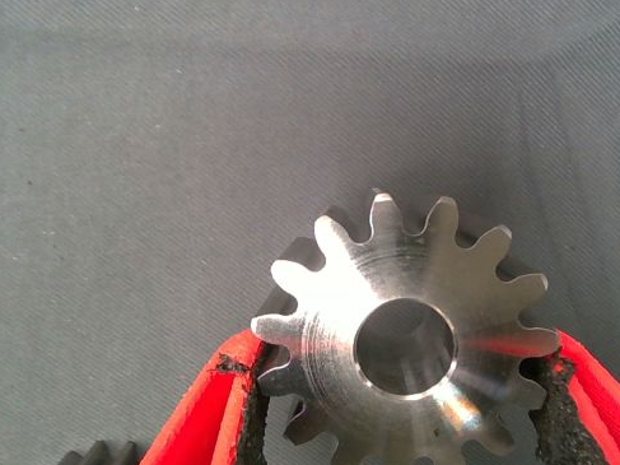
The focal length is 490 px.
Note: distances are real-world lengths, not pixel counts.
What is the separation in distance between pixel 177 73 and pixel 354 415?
0.091 metres

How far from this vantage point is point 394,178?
0.405 ft

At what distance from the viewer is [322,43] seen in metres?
0.121

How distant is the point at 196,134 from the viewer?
4.86 inches

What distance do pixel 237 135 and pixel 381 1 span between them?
50mm

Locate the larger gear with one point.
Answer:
(405, 344)

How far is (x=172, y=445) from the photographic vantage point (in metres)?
0.068

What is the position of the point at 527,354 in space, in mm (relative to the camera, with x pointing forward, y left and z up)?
(75, -34, -19)

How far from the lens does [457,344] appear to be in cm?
7.5

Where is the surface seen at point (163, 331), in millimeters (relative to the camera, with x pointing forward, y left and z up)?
(129, 37, -25)

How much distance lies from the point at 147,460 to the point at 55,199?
8.2 cm

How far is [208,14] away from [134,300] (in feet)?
0.242

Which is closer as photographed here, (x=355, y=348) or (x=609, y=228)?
(x=355, y=348)

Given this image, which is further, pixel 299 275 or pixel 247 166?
pixel 247 166

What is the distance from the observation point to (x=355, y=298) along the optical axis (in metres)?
0.076

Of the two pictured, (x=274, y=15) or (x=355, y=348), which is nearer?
(x=355, y=348)

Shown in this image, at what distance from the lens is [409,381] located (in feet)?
0.257

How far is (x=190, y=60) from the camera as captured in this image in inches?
4.82
